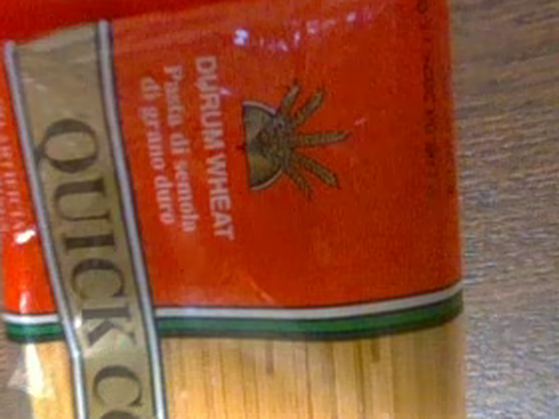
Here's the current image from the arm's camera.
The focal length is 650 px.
The distance from the surface at <114, 160> to the surface at <476, 148> is 7.2 cm.
The camera sees the surface at <150, 400> at a depth of 10.7 cm.
Going straight from the surface at <6, 2> to the surface at <314, 226> covers 6.0 cm.
Looking through the camera, the surface at <114, 160> is about 10.0 cm away.
The depth at the surface at <314, 226> is 10.2 cm.
The surface at <108, 198> sits 10.1 cm from the camera.
Depth comparison of the surface at <142, 260> and the surface at <476, 148>: the farther is the surface at <476, 148>.
